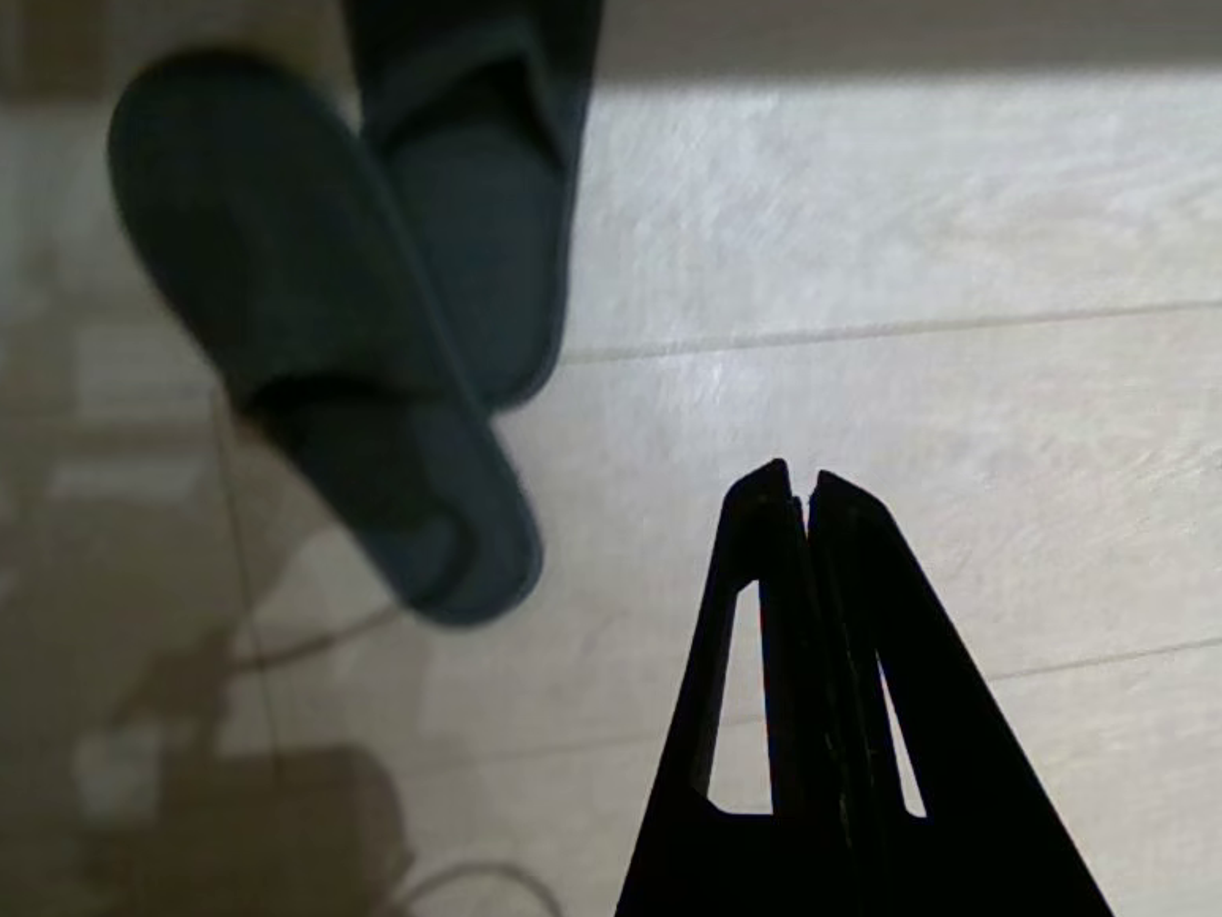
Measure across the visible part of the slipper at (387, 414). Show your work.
Actual size ≈ 27.6 cm
Edge pixels: (160, 61), (511, 606)
Apparent size = √((511 - 160)² + (606 - 61)²) = 648 px
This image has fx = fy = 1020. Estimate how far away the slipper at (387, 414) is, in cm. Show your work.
Depth = focal length × actual size / apparent size = 1020 × 27.6 / 648 = 43.4 cm
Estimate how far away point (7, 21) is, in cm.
42.1
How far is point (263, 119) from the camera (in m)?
0.423
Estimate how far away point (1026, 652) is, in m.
0.580
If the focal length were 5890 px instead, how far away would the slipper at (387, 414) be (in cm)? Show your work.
Depth = focal length × actual size / apparent size = 5890 × 27.6 / 648 = 250.9 cm
